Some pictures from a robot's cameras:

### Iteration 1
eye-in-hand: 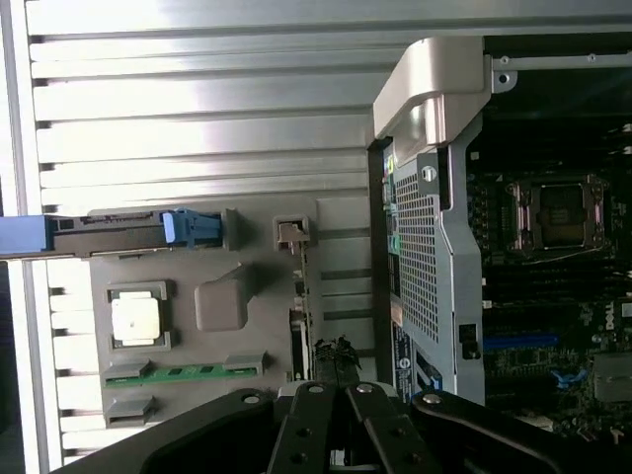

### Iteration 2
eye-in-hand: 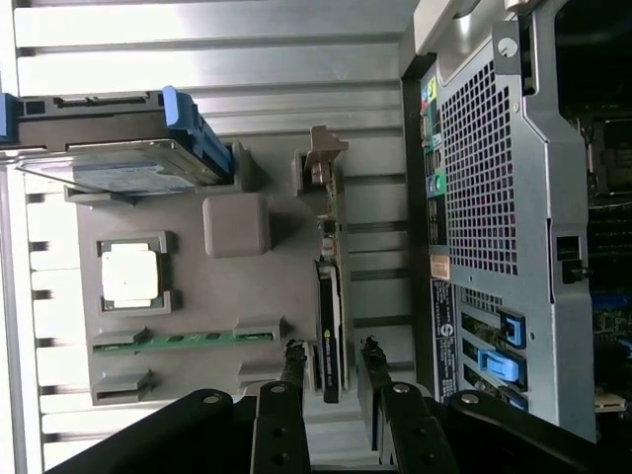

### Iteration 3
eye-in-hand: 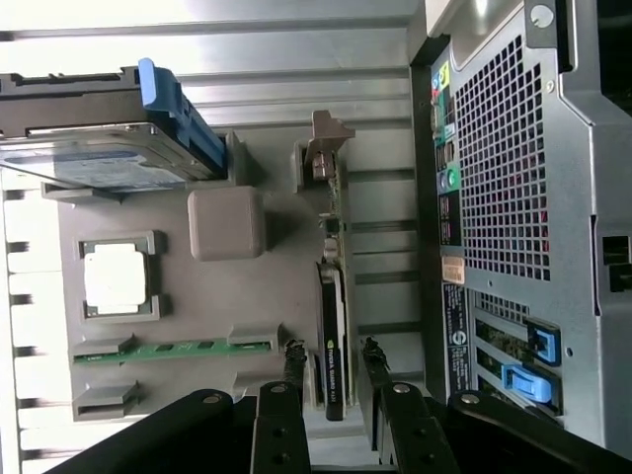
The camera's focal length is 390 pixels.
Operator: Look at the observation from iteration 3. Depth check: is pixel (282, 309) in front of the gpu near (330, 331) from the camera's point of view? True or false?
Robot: False.
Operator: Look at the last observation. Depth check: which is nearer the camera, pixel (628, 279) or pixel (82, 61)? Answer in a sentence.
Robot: Of pixel (628, 279) and pixel (82, 61), the shallower in depth is pixel (628, 279).

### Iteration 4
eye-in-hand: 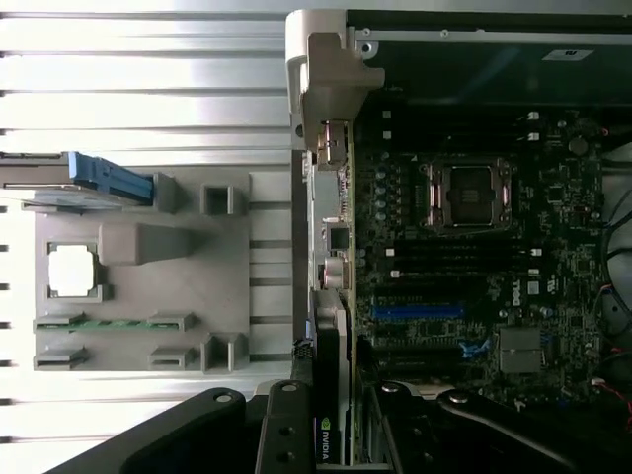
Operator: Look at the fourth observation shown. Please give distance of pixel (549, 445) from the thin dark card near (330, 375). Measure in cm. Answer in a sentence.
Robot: The distance of pixel (549, 445) from the thin dark card near (330, 375) is about 6.9 cm.
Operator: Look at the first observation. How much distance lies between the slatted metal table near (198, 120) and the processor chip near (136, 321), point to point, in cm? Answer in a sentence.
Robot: The 3D distance between the slatted metal table near (198, 120) and the processor chip near (136, 321) comes to 19.7 cm.
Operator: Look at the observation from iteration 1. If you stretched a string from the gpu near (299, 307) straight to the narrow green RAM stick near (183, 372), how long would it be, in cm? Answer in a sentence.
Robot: The gpu near (299, 307) and the narrow green RAM stick near (183, 372) sit about 13.6 cm from each other.
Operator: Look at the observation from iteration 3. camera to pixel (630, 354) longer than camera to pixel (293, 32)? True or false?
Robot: False.
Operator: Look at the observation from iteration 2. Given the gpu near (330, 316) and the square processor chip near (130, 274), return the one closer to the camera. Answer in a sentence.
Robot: For the gpu near (330, 316) versus the square processor chip near (130, 274), closer to the camera is the gpu.
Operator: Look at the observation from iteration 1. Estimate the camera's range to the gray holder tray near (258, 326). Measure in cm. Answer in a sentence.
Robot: The z-distance from the camera to the gray holder tray near (258, 326) is 37.4 cm.
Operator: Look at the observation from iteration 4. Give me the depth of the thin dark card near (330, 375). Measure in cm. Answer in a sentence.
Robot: The thin dark card near (330, 375) sits 13.4 cm from the camera.
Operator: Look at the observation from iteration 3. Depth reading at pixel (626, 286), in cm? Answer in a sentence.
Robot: The camera is separated from pixel (626, 286) by 13.5 cm.
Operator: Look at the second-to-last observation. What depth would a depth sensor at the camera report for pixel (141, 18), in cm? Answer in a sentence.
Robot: Looking through the camera, pixel (141, 18) is about 29.5 cm away.
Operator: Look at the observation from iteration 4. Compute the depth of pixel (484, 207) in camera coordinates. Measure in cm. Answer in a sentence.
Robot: Pixel (484, 207) has a depth from the camera of 39.3 cm.
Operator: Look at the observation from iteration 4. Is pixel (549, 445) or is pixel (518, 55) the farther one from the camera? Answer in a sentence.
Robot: Given pixel (549, 445) and pixel (518, 55), the farther one from the lens is pixel (518, 55).
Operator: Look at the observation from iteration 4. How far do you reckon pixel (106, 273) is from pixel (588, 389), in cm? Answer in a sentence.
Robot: Measured in 3D, the distance from pixel (106, 273) to pixel (588, 389) is 51.3 cm.
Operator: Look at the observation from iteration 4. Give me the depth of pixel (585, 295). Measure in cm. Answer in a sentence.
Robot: Along the camera's viewing axis, pixel (585, 295) is 40.2 cm out.
